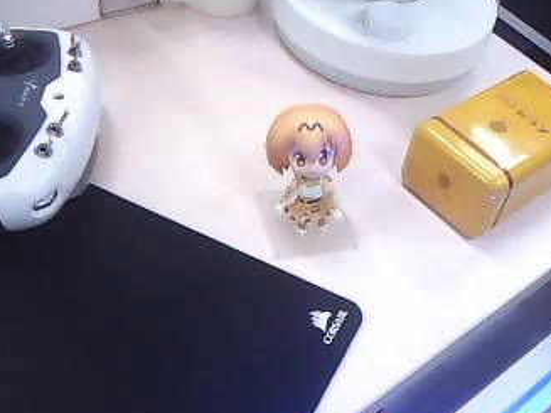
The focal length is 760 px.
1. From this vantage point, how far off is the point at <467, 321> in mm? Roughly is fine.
508 mm
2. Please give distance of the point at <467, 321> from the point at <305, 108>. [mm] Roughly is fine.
179 mm
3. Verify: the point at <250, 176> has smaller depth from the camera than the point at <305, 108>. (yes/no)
no
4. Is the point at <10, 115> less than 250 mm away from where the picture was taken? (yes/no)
no
